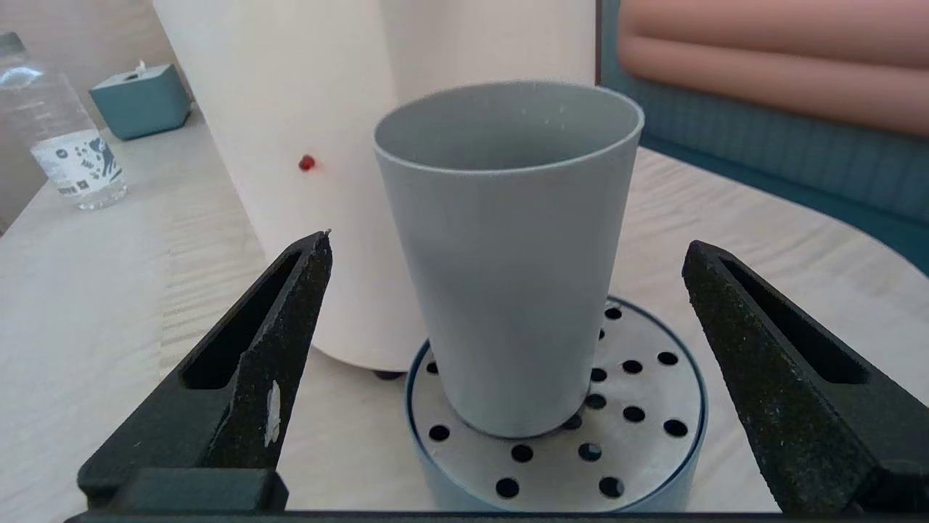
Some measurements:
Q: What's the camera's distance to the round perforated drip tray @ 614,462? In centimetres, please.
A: 17
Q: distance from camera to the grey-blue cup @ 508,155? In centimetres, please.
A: 17
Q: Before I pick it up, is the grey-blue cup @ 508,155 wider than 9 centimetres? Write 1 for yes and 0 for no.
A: 0
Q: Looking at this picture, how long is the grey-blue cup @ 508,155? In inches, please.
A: 5
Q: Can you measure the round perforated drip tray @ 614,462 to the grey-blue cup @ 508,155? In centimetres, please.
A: 12
